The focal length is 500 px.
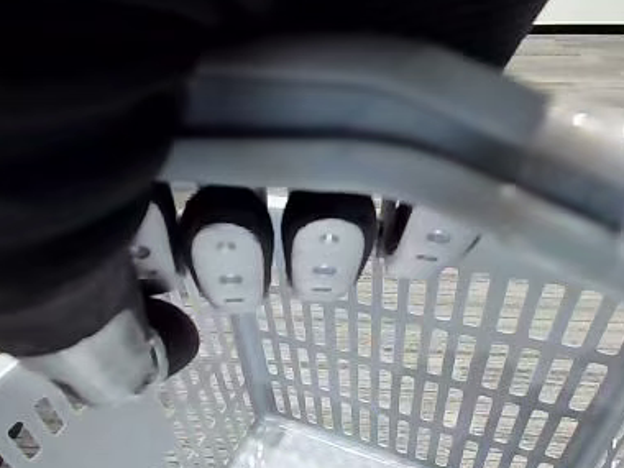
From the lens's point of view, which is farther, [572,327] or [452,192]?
[572,327]

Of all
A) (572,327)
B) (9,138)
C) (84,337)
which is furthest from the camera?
(572,327)

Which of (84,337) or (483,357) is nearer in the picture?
(84,337)

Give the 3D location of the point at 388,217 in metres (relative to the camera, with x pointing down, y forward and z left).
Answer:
(-0.003, 0.099, -0.014)

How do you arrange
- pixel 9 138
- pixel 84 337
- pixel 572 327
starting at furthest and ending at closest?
pixel 572 327
pixel 84 337
pixel 9 138

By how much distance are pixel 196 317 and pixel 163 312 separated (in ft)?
0.644

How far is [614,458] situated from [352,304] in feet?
0.467

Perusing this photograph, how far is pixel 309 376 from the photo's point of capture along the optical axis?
1.137 feet

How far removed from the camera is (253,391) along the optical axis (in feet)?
1.199

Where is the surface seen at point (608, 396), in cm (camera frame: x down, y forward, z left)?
(8.0, 25.4, -14.3)

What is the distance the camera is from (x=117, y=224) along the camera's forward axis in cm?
6.5

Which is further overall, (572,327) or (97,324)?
(572,327)

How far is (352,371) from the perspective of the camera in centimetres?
32.4

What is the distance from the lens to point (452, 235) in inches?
3.61

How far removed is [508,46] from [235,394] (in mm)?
318

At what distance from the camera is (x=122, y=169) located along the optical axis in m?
0.059

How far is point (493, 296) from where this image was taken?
0.256 m

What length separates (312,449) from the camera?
0.364 meters

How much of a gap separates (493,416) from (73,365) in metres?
0.278

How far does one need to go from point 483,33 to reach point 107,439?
0.241m

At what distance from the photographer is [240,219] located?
3.44 inches

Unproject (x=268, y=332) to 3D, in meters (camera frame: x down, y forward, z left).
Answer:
(0.068, 0.335, 0.030)

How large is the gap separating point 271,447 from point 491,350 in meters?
0.186
